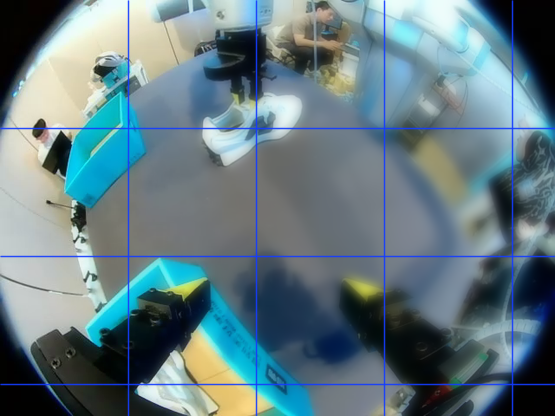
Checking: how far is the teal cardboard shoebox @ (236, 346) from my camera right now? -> approx. 0.216m
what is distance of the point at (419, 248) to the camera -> approx. 0.352m
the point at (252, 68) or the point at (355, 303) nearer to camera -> the point at (355, 303)
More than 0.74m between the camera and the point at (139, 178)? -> no
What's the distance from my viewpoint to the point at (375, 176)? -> approx. 0.418m
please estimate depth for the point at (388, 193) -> approx. 0.401m
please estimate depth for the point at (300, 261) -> approx. 0.351m
